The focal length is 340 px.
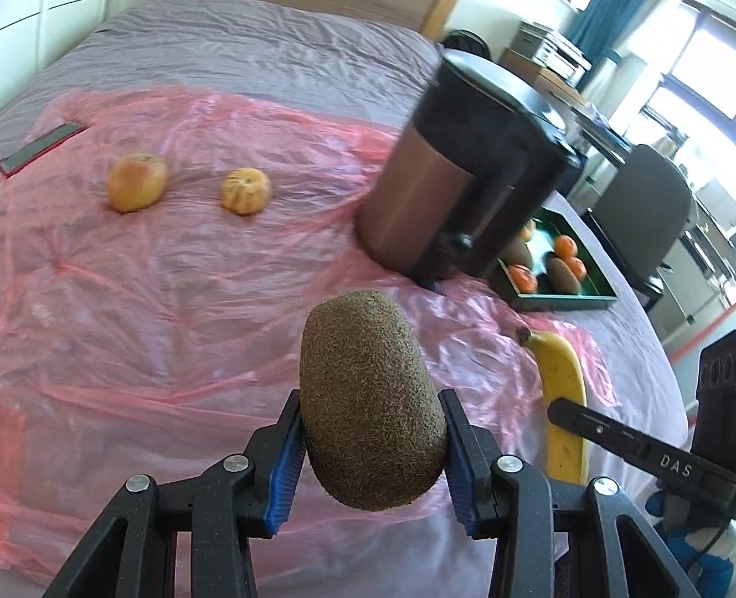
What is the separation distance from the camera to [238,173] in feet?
1.100

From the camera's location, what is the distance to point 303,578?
0.524 ft

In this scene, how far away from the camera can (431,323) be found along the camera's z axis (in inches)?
13.00

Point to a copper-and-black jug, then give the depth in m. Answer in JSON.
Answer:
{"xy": [441, 181], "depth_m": 0.292}

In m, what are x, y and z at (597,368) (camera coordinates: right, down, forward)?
(0.292, 0.086, 0.355)

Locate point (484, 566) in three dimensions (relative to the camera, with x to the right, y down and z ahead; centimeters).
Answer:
(9.4, 21.5, 20.0)

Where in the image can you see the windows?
[723,98]

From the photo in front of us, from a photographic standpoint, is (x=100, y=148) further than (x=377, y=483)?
Yes

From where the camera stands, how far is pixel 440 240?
0.329 meters

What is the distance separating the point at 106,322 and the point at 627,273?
1483 millimetres

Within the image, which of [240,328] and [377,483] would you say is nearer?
[377,483]

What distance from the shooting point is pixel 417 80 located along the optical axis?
1048 millimetres

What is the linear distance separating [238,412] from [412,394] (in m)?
0.171

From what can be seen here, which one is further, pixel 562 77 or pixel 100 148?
pixel 562 77

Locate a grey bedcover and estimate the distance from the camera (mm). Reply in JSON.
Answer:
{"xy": [269, 54], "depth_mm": 754}

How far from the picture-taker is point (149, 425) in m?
0.184

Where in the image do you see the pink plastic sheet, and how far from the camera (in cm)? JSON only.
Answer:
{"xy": [147, 298], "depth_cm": 24.0}

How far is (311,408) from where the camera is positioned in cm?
9.5

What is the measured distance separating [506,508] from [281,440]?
0.197 feet

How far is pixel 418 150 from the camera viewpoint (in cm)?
29.0

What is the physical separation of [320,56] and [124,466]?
3.686ft
